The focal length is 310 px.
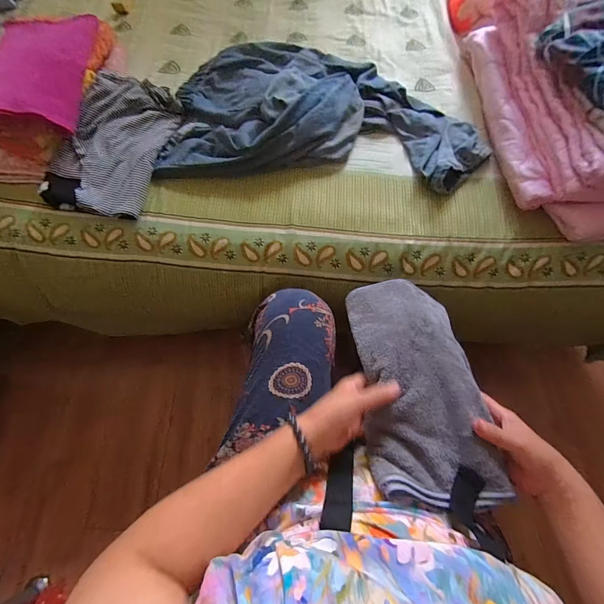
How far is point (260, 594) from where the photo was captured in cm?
22.2

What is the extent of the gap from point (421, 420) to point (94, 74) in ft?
2.794

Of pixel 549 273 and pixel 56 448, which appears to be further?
pixel 56 448

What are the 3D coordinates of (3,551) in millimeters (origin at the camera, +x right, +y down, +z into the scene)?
(-740, 617, 764)

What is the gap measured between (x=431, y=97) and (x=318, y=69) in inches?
10.30

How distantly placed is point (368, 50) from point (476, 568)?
0.966m

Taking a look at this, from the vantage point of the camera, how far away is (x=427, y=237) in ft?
1.870

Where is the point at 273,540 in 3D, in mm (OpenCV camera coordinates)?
(-24, 207, 267)

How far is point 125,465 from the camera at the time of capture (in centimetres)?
85.4

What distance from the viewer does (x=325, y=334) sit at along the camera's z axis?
0.477 metres

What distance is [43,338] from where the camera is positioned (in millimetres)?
865

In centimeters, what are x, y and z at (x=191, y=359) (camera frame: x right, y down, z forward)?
(-33.7, 17.4, 94.3)

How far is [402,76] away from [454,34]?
228mm

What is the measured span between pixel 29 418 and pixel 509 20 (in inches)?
58.99

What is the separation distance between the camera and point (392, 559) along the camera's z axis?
0.266 meters

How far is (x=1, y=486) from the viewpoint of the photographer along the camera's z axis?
2.650 ft

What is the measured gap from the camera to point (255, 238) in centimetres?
56.5

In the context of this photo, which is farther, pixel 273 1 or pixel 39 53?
pixel 273 1

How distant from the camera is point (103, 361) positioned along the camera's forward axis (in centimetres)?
91.4

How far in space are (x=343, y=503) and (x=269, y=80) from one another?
71.7cm

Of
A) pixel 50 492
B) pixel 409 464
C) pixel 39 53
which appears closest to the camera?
pixel 409 464

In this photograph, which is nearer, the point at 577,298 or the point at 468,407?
the point at 468,407

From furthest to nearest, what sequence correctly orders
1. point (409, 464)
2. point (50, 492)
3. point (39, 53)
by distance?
point (50, 492) → point (39, 53) → point (409, 464)
